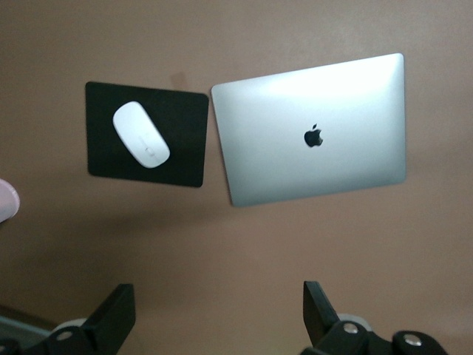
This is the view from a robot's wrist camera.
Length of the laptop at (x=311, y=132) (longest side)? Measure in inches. 12
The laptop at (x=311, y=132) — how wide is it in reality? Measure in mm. 209
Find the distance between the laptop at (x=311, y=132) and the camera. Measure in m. 0.47
